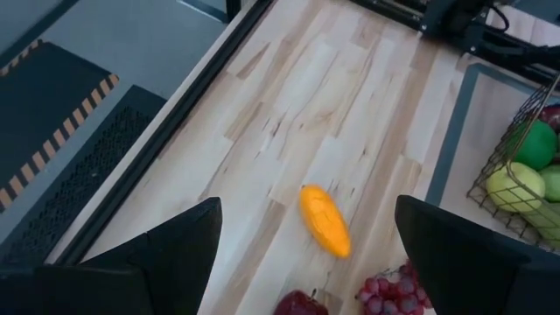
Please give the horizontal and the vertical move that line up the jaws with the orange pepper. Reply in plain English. 0.05 metres to the right and 0.16 metres down in the tool frame.
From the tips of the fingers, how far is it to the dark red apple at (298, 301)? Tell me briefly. 0.30 metres from the fingertips.
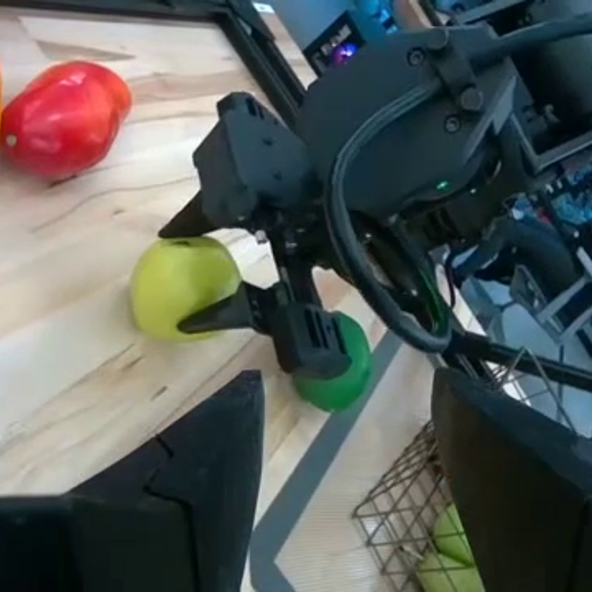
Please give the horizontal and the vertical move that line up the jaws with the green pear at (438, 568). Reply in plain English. 0.11 metres to the right and 0.32 metres down in the tool frame.
